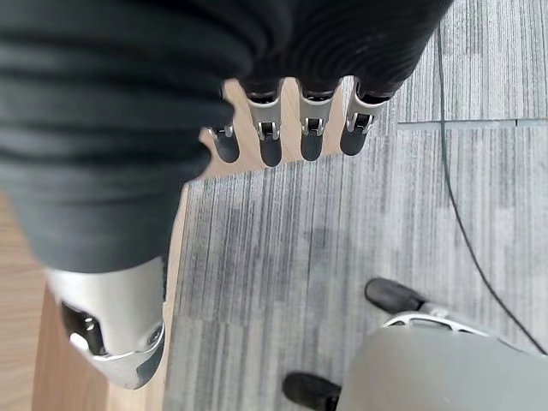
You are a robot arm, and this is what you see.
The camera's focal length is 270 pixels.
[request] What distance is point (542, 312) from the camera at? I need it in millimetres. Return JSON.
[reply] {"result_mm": 483}
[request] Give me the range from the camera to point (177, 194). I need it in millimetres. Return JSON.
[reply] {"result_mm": 68}
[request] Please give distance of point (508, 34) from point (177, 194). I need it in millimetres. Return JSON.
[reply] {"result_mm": 835}
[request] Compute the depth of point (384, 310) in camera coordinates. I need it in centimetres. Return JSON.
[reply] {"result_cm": 55.9}
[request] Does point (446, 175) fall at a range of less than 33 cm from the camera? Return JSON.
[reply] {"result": false}
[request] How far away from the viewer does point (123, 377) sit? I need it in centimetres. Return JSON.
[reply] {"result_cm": 9.3}
